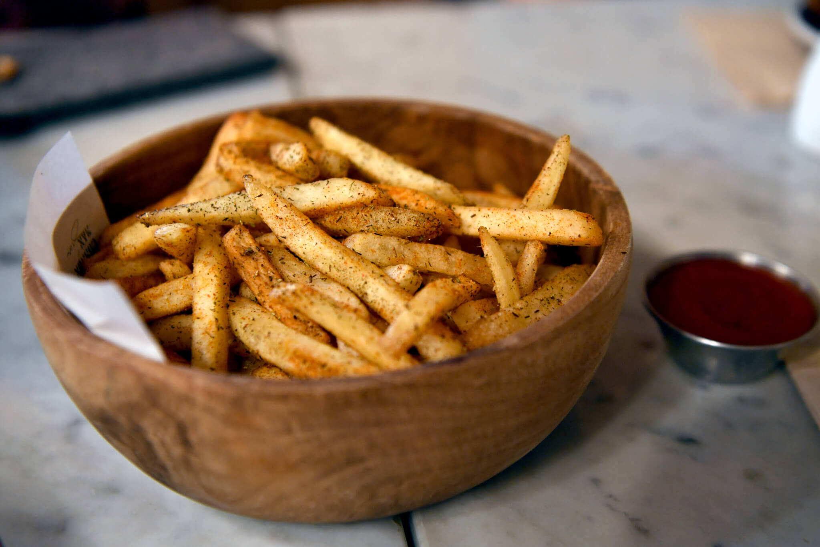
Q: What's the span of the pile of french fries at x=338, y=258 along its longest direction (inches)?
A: 6.8 inches
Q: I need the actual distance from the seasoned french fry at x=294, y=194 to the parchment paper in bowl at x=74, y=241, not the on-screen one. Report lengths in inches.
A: 3.3 inches
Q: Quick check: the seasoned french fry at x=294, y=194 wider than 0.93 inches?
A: No
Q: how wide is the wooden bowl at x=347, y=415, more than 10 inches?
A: No
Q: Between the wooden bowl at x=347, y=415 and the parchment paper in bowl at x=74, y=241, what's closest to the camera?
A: The wooden bowl
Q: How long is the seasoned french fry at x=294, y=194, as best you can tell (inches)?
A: 3.3 inches
